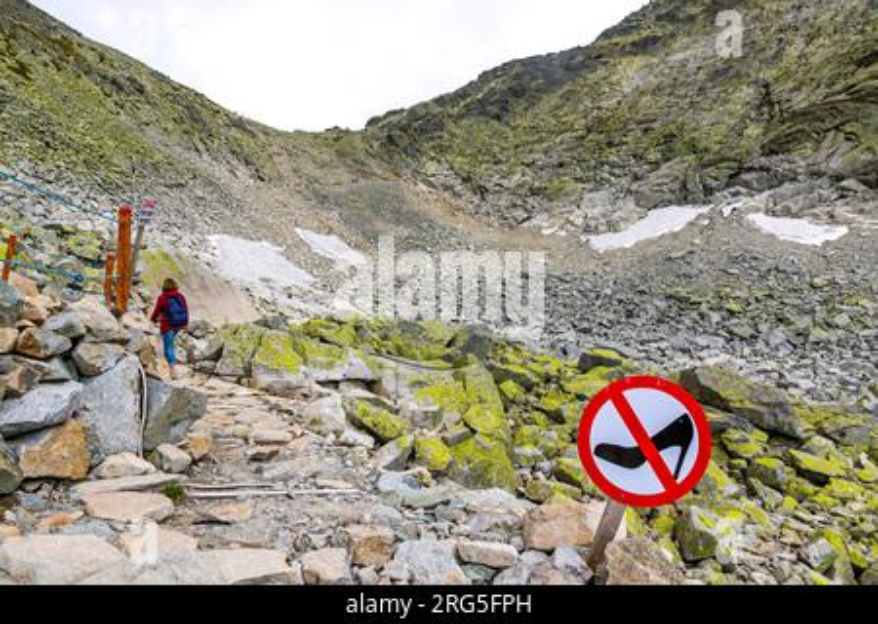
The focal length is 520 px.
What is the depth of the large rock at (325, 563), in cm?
395.1
